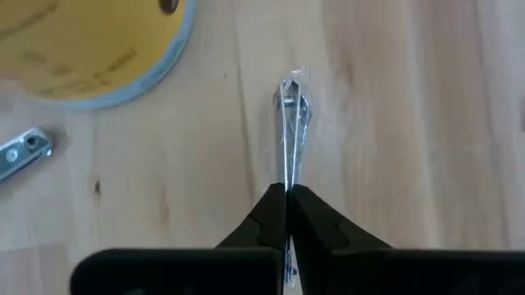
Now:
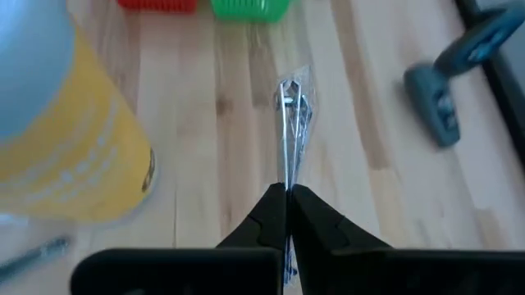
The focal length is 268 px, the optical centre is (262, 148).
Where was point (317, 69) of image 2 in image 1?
out of view
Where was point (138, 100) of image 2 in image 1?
out of view
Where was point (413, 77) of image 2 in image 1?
out of view
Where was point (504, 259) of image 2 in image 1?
on the gripper
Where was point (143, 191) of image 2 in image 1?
[171, 21]
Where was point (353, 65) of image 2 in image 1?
out of view
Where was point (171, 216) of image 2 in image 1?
[235, 84]
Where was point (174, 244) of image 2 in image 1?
[248, 137]
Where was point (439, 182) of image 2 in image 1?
out of view
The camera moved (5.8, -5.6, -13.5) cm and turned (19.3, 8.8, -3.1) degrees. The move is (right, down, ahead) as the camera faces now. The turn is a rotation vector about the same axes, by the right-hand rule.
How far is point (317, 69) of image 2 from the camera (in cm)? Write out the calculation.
Same point in image 1: out of view, so can't triangulate
Depth by eye ≈ 35.6 cm
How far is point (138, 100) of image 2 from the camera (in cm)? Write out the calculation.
Same point in image 1: out of view, so can't triangulate
Depth by eye ≈ 30.0 cm
